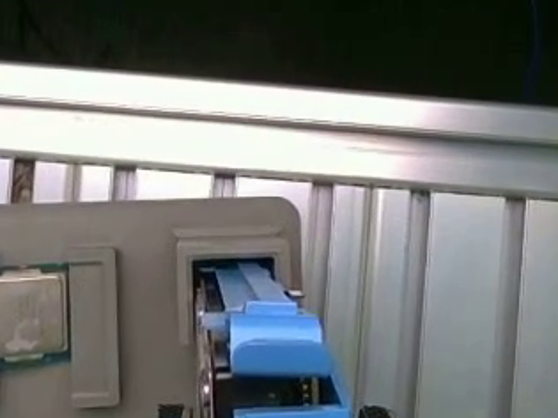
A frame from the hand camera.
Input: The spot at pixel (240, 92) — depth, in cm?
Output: 27.9 cm
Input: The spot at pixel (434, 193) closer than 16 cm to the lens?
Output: no
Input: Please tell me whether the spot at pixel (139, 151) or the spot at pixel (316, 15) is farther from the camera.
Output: the spot at pixel (316, 15)
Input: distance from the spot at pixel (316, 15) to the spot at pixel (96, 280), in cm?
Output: 93.2 cm
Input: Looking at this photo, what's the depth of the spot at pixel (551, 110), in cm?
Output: 29.1 cm
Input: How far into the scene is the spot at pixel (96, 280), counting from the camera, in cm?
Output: 26.2 cm
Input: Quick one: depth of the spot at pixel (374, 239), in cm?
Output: 28.8 cm
